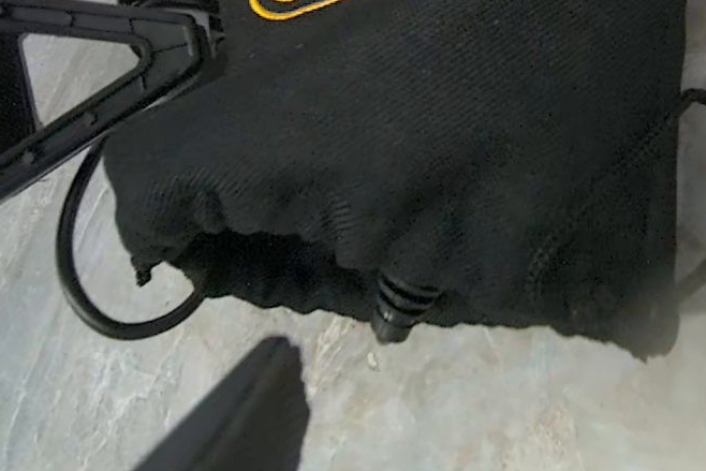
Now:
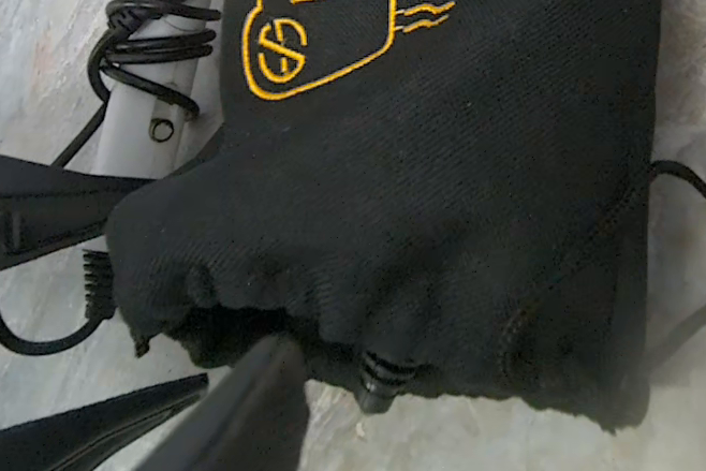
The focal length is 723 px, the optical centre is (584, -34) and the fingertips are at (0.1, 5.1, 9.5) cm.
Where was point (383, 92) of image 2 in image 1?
[401, 10]
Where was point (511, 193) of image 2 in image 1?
[540, 117]
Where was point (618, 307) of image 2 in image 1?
[649, 235]
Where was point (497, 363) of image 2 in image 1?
[526, 289]
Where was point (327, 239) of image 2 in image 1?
[346, 161]
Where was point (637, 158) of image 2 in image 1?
[671, 83]
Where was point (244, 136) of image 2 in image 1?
[250, 56]
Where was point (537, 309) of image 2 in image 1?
[567, 236]
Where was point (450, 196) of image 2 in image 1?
[477, 118]
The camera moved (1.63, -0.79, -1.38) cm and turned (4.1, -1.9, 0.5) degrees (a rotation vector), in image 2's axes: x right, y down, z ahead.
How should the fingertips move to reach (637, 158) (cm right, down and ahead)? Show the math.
Same point in image 1: (671, 83)
Lens distortion: small
Without the rotation = (671, 83) rotated by (-4.1, 1.9, -0.5) degrees = (698, 137)
Parallax in x = 698 - 637 = 61 px
Pixels from centre = 698 - 584 = 114 px
Depth = (focal length × move right - pixels from centre × move ahead) / parallax = (723 × 1.63 - 114 × (-1.38)) / 61 = (1178.49 - (-157.32)) / 61 = 1335.81 / 61 = 21.9 cm
Right of the camera ≈ 1.6 cm
Down from the camera ≈ 5.5 cm
Offset = (right, down, depth) - fingertips = (1.6, 5.5, 21.9) - (0.1, 5.1, 9.5) = (1.5, 0.4, 12.4) cm
If I closed now, would that point be between the fingertips? no
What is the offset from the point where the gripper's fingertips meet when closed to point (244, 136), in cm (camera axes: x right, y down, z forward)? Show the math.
Same point in image 1: (250, 56)
Lens distortion: small
Without the rotation = (250, 56) rotated by (-4.1, 1.9, -0.5) degrees = (276, 110)
Parallax in x = 276 - 244 = 32 px
Pixels from centre = 276 - 584 = -308 px
Depth = (focal length × move right - pixels from centre × move ahead) / parallax = (723 × 1.63 - (-308) × (-1.38)) / 32 = (1178.49 - 425.04) / 32 = 753.45 / 32 = 23.5 cm
Right of the camera ≈ -11.1 cm
Down from the camera ≈ 5.2 cm
Offset = (right, down, depth) - fingertips = (-11.1, 5.2, 23.5) - (0.1, 5.1, 9.5) = (-11.2, 0.1, 14.0) cm
If I closed now, would that point be between the fingertips? no
